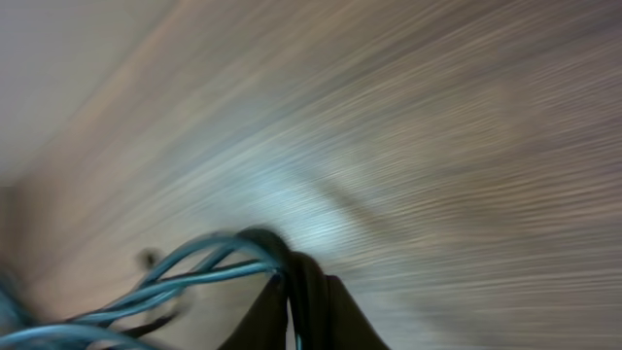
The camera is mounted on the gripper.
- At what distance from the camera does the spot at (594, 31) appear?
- 181 mm
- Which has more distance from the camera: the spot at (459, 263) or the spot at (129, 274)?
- The spot at (129, 274)
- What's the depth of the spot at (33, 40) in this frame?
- 429 mm
